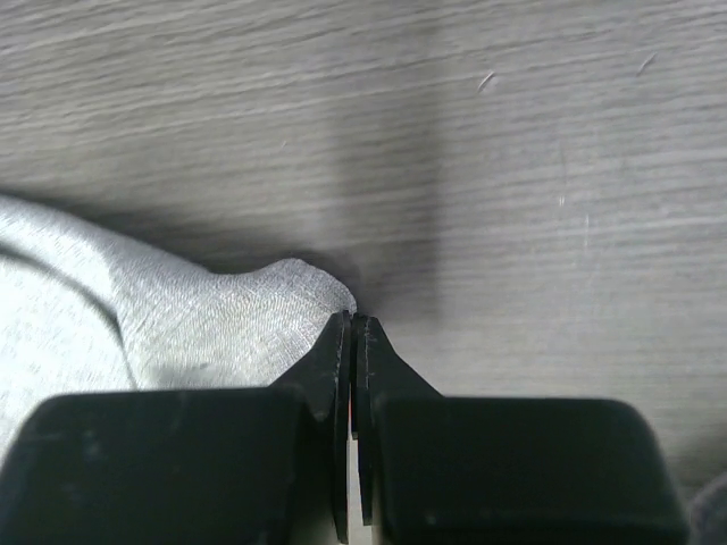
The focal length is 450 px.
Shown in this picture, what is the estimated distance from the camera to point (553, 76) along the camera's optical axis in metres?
0.12

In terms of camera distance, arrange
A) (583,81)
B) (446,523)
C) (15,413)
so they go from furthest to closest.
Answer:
(15,413)
(583,81)
(446,523)

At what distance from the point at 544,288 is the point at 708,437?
81mm

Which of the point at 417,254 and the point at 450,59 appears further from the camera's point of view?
the point at 417,254

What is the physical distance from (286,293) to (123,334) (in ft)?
0.23

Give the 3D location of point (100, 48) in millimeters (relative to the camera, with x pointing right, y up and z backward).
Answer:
(-82, 69, -137)

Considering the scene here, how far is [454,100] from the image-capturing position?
0.409ft

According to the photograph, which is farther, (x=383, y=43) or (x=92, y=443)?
(x=383, y=43)

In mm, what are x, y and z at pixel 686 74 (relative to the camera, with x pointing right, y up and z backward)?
(82, 50, -112)

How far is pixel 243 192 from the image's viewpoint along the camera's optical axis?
147mm

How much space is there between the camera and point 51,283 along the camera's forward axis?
0.17 meters

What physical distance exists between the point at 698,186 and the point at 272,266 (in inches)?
5.11

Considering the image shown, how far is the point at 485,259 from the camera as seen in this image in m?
0.14

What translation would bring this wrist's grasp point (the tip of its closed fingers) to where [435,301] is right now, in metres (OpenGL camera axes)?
(0.027, 0.008, -0.001)

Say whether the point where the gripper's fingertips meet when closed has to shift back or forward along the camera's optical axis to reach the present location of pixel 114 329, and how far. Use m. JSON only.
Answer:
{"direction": "forward", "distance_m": 0.026}

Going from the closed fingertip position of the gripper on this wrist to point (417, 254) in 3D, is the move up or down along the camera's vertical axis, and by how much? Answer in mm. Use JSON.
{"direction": "up", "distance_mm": 24}

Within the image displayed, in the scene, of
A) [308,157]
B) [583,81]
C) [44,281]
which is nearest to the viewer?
[583,81]

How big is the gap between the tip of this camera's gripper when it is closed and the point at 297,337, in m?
0.02

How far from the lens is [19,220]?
0.530 ft

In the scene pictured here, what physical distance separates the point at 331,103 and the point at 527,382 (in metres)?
0.11

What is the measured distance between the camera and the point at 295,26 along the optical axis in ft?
0.41

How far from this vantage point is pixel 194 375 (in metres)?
0.17

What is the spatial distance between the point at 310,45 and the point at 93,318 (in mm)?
134

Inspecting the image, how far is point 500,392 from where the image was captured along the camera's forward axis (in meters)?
0.16

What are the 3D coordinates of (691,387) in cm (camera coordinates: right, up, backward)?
(10.8, -3.8, -14.6)
